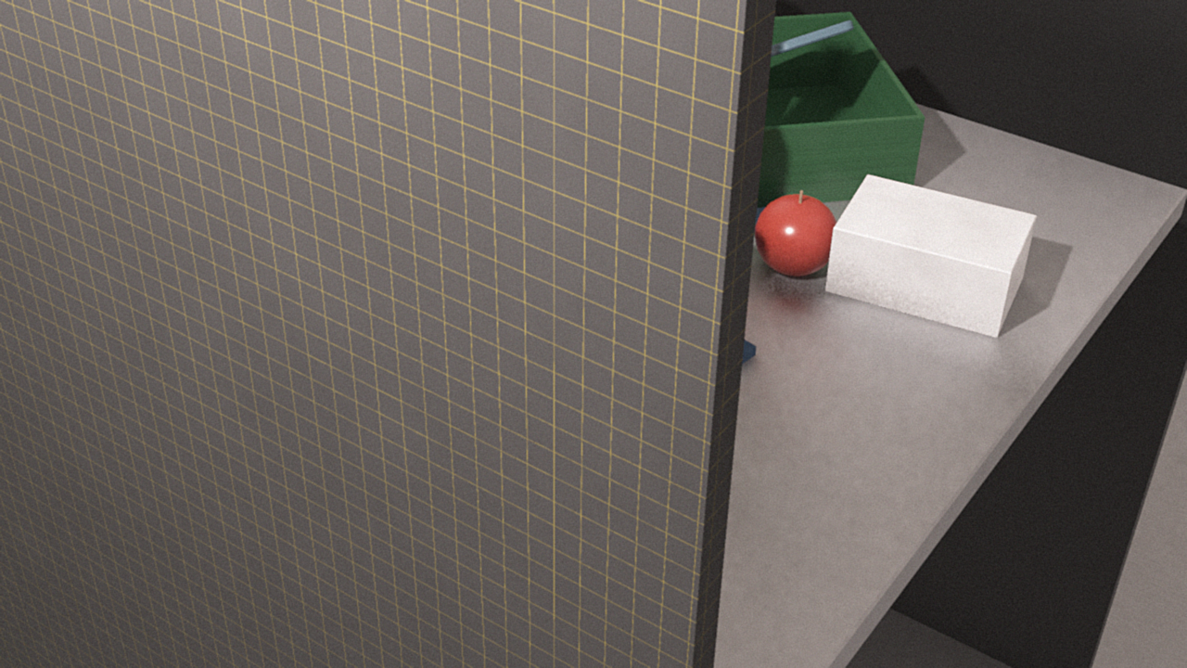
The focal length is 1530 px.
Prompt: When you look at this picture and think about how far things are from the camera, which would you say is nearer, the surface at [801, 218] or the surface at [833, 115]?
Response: The surface at [801, 218].

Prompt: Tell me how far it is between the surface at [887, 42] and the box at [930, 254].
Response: 0.59m.

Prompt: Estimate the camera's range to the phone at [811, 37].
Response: 1.24m.

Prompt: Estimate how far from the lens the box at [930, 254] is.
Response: 1.13m.

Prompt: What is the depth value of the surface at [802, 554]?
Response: 0.96m.

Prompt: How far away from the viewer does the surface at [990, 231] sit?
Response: 1.16m.

